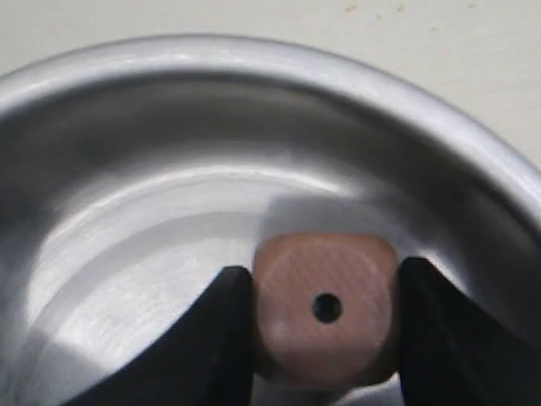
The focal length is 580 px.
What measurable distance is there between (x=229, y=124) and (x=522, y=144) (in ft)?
0.26

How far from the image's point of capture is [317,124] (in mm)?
127

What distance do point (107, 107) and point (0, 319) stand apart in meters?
0.06

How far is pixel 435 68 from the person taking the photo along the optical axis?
0.513 ft

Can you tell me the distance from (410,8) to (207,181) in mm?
75

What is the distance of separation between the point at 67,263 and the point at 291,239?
0.07 metres

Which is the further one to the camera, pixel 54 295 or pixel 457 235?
pixel 54 295

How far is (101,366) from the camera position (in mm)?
152

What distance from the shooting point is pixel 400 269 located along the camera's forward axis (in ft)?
0.37

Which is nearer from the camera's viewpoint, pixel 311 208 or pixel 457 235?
pixel 457 235

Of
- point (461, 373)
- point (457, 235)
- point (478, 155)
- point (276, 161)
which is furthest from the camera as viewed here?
point (276, 161)

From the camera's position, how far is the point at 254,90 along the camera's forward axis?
0.396 ft

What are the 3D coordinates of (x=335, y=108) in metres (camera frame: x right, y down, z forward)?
(0.013, -0.019, 0.117)

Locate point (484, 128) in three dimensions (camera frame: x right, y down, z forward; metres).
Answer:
(0.040, -0.014, 0.105)

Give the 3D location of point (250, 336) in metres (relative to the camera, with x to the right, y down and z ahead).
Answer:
(-0.004, 0.025, 0.113)

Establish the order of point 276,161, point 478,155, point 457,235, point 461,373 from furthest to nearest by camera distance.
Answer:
point 276,161 → point 457,235 → point 478,155 → point 461,373

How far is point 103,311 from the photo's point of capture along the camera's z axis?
0.15 m

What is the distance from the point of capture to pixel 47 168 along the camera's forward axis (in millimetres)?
139

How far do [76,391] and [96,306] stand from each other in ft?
0.07

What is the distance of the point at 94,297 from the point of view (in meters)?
0.15

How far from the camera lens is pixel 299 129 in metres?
0.13

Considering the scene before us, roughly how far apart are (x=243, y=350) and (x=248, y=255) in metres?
0.04

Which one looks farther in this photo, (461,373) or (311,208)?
(311,208)
